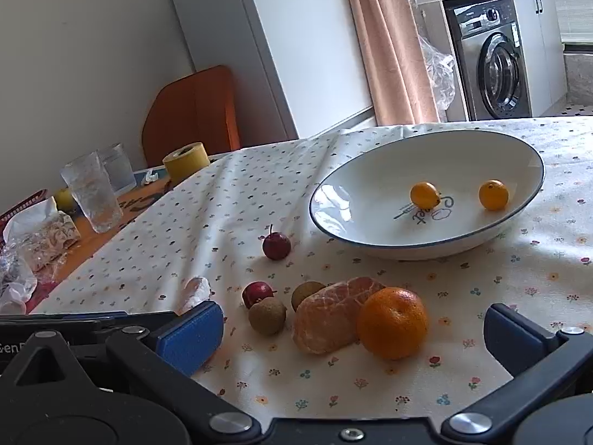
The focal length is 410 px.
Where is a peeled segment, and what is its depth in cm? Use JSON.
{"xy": [329, 317], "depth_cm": 25.3}
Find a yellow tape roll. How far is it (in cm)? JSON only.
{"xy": [185, 161], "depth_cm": 65.9}
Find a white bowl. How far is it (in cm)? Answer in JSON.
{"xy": [351, 202], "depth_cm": 39.0}
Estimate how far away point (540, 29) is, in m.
2.095
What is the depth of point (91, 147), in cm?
122.5
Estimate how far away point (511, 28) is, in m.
1.852
